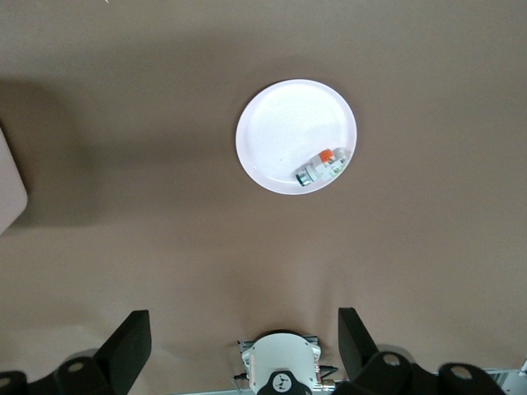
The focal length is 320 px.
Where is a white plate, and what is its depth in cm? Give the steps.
Pixel: (297, 118)
Edges: (236, 137), (356, 137)
Size in pixels = 356 - 236 = 120 px
Actual size ~ 18.5 cm
Distance from the camera = focal length * actual size / size in pixels = 320 * 18.5 / 120 = 49.3 cm
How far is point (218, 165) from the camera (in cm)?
52.4
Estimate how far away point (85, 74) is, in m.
0.449
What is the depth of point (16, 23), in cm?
41.6
